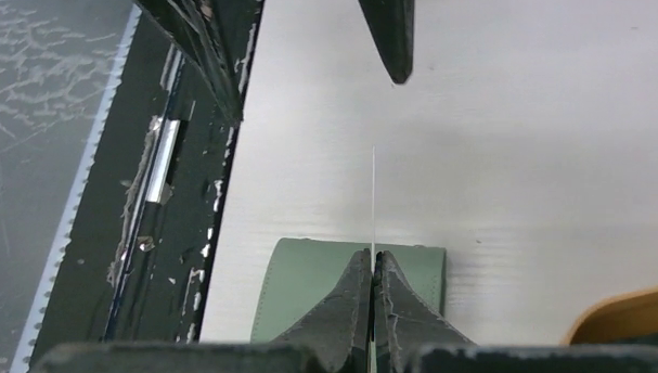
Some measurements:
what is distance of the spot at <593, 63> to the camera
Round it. roughly 30 cm
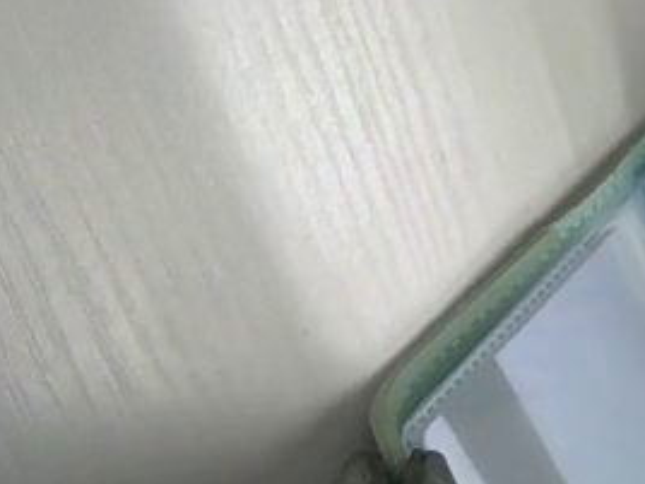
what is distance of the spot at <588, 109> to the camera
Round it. roughly 17 cm
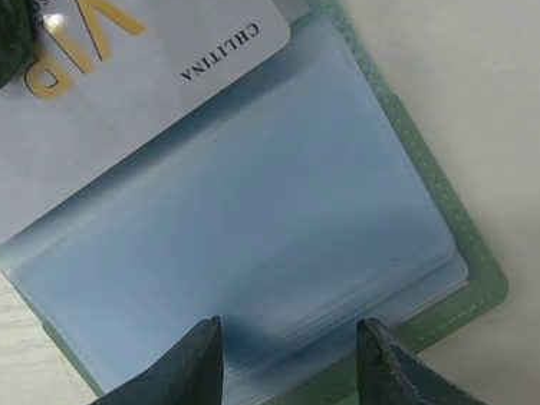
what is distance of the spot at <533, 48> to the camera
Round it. roughly 15 cm
